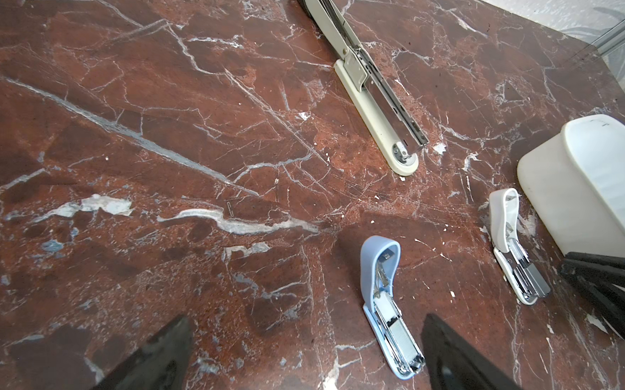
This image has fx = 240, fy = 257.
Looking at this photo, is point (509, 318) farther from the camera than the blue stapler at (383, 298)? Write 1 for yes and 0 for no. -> 1
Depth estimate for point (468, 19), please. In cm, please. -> 45.0 centimetres
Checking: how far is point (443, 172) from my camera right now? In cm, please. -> 28.6 centimetres
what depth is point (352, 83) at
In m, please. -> 0.281 metres
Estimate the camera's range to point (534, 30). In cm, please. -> 52.4 centimetres
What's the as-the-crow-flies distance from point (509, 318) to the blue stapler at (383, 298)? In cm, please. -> 15.1 centimetres
